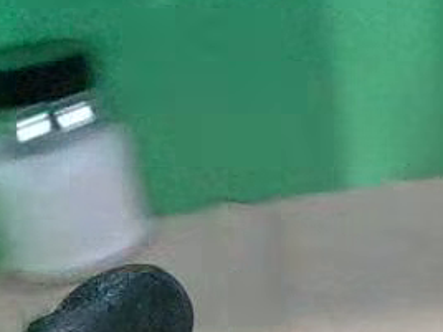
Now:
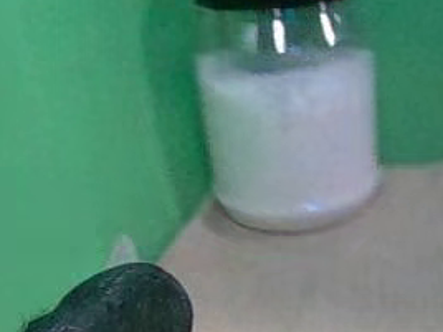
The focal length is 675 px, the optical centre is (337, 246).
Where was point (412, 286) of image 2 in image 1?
hidden
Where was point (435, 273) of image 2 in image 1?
hidden
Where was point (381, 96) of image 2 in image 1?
[143, 160]
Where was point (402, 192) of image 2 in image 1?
[168, 237]
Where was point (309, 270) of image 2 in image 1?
hidden
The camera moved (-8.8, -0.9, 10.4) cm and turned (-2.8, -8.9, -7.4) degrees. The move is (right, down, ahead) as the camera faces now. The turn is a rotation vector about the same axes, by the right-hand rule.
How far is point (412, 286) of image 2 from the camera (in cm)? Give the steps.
Same point in image 1: hidden, so can't triangulate
Estimated depth ~ 34.6 cm
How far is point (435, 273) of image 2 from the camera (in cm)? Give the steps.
Same point in image 1: hidden, so can't triangulate
Estimated depth ~ 35.5 cm
